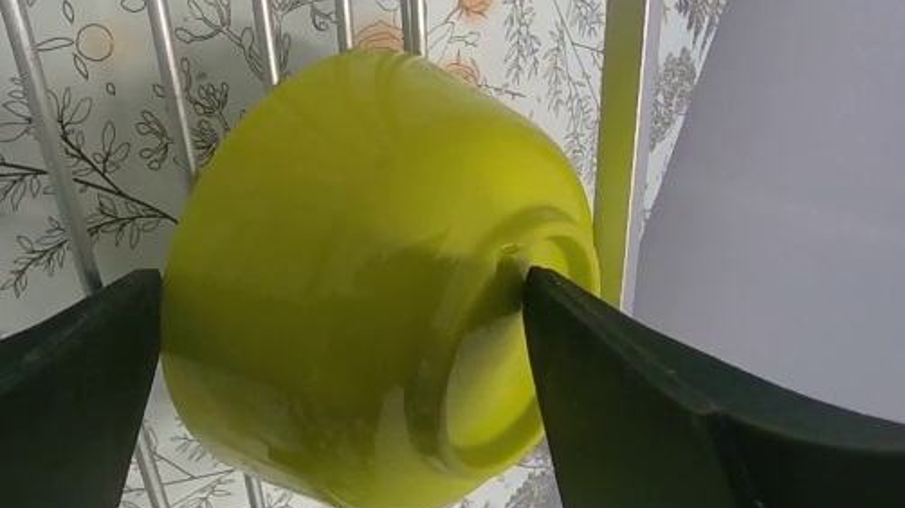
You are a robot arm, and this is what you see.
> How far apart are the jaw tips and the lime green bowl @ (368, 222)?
2.8 centimeters
